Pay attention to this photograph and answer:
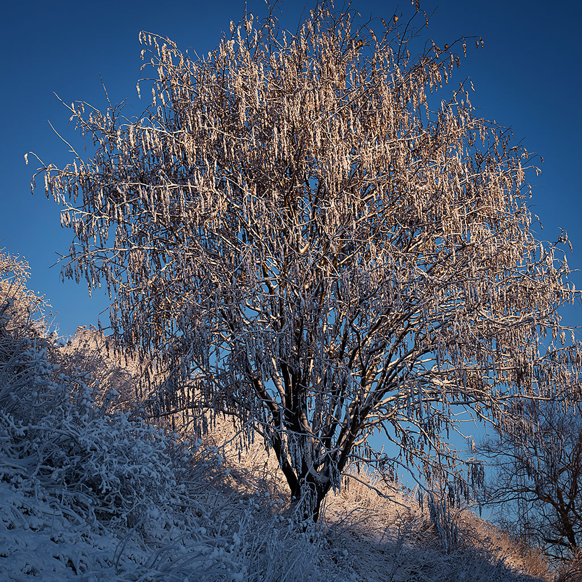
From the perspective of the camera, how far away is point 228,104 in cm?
768

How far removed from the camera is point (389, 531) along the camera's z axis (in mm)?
9219

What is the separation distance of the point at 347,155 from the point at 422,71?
230 centimetres

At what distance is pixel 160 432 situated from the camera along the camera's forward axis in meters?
6.73

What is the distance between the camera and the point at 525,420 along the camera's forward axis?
6.60 meters

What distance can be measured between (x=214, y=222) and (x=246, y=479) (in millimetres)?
5016

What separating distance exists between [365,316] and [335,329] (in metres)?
0.69

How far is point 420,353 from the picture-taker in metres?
7.14

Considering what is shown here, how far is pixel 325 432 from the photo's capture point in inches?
296

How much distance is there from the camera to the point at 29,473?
156 inches

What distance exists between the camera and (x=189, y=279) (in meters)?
6.41

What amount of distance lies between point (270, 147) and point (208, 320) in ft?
8.36

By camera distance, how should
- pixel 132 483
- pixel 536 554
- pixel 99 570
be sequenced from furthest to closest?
pixel 536 554 > pixel 132 483 > pixel 99 570

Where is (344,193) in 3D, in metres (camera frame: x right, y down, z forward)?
(0.66, -1.20, 6.58)

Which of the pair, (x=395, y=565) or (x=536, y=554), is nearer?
(x=395, y=565)

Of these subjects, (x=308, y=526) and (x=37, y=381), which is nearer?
(x=37, y=381)

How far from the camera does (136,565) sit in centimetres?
354

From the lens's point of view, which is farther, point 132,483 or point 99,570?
point 132,483

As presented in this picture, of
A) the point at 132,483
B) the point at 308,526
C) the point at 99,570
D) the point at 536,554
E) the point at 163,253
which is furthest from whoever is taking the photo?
the point at 536,554

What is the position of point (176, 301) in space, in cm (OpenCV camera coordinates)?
(-146, 13, 678)

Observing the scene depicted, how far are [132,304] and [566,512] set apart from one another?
11.4m

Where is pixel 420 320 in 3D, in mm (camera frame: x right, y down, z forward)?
(1601, 369, 6594)

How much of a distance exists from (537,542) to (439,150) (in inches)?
419
